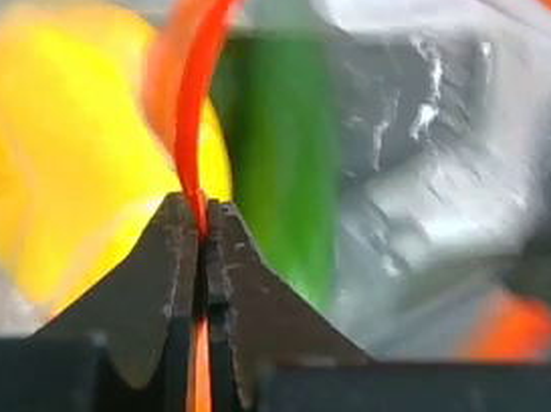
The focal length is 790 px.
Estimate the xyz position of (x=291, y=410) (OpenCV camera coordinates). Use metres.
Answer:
(0.001, 0.009, 0.035)

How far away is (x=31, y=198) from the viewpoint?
20.0 cm

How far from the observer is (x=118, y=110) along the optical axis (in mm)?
199

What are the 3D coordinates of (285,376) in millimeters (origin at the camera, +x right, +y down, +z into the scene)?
(0, 8, 36)

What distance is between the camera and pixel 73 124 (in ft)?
0.650

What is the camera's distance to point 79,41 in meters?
0.202

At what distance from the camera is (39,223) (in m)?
0.200

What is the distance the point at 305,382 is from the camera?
3.6cm

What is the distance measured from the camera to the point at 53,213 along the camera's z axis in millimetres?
199

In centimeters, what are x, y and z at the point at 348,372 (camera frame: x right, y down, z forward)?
(0.3, 0.7, 3.6)

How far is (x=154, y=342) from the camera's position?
0.277 ft

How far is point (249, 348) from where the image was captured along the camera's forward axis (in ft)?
0.277
